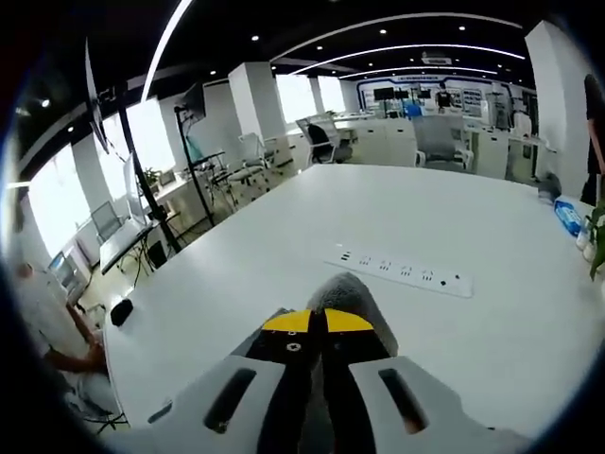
Input: I want to know how far the table located at 284,227 is from the camera. [metres]
Output: 0.55 meters.
Input: quick check: the white power strip located at 400,270 or the point at 256,163 closer to cam?
Output: The white power strip located at 400,270.
Input: Which is the more faraway one, the point at 386,91 or the point at 196,370?
Output: The point at 386,91.
Input: The point at 411,107 or the point at 295,69, which one's closer?
Output: The point at 411,107.
Input: Calculate the distance from the white power strip located at 400,270 to the table located at 284,227. [metres]
Output: 0.33 meters.
Input: What's the straight distance from the point at 280,109 over to the point at 196,370 in metres?
Output: 4.86 meters.
Input: Distance of the point at 242,95 from the lens in metres?
Output: 3.54 meters.
